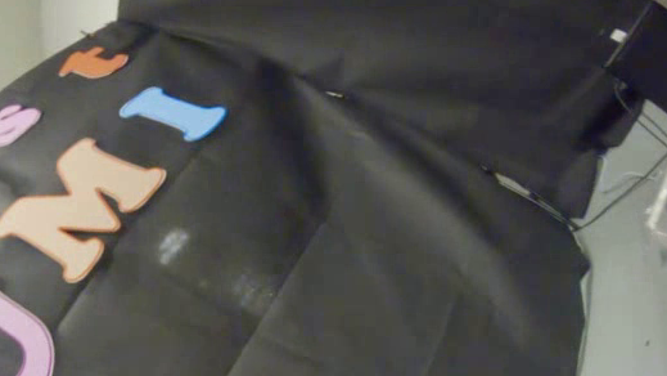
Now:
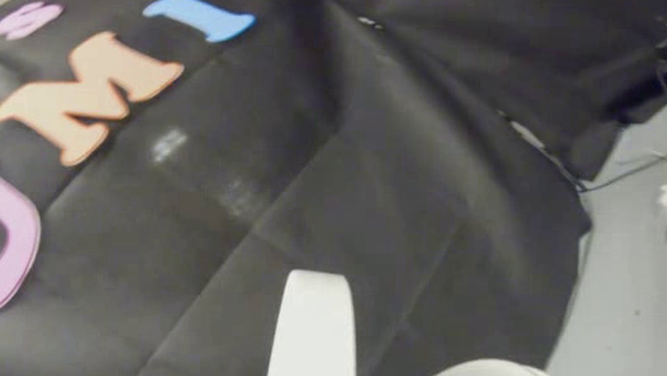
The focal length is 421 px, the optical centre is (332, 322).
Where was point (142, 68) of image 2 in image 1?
[127, 176]
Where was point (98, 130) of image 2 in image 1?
[94, 245]
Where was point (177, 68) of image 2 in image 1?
[161, 173]
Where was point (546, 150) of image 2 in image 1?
[532, 195]
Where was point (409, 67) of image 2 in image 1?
[381, 140]
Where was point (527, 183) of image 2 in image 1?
[517, 237]
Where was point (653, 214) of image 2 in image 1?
[644, 239]
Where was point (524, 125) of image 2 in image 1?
[506, 175]
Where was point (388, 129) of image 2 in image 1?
[372, 207]
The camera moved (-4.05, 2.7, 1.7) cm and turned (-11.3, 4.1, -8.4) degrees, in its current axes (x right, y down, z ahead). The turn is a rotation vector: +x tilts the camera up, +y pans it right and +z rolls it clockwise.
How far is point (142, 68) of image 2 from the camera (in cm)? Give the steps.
Match in image 1: (127, 176)
Lens distortion: too large to triangulate
Estimated depth ≈ 64.6 cm
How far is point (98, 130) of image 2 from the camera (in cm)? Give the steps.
Match in image 1: (94, 245)
Lens distortion: too large to triangulate
Estimated depth ≈ 62.2 cm
